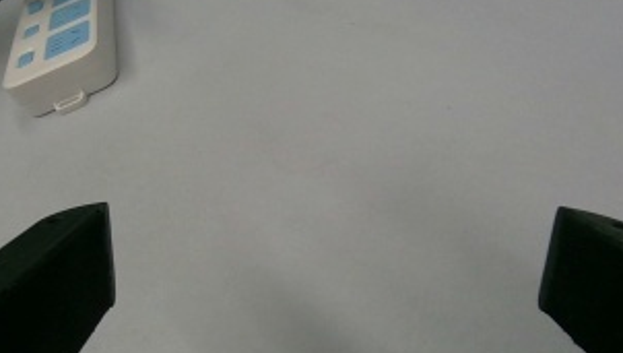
If I'm looking through this camera, how far away is the point at (x=246, y=38)?
A: 55 cm
B: 16 cm
C: 29 cm
=> C: 29 cm
If I'm looking through this camera, how far away is the point at (x=516, y=215)?
A: 7 cm
B: 5 cm
C: 17 cm
D: 11 cm
=> C: 17 cm
If I'm looking through this camera, how far away is the point at (x=73, y=36)?
A: 7 cm
B: 19 cm
C: 12 cm
D: 30 cm
=> D: 30 cm
If I'm looking through this camera, how far away is the point at (x=153, y=153)?
A: 13 cm
B: 25 cm
=> B: 25 cm
If I'm looking through this camera, how far away is the point at (x=291, y=306)?
A: 9 cm
B: 17 cm
C: 4 cm
=> B: 17 cm
If I'm looking through this camera, how far away is the point at (x=341, y=131)?
A: 22 cm
B: 11 cm
=> A: 22 cm
